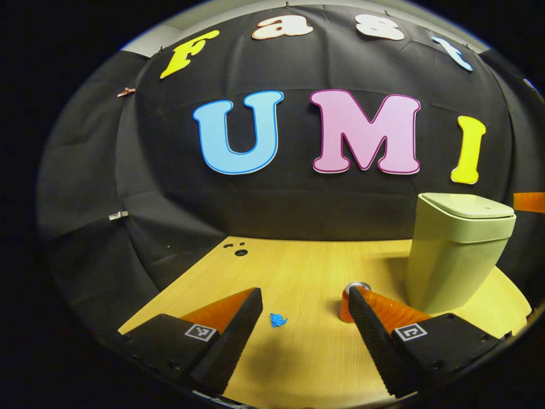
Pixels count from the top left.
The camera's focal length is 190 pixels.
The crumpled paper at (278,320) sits 339 millimeters from the camera.
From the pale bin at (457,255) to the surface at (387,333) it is 263 millimeters.
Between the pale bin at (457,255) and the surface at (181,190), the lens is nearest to the pale bin at (457,255).
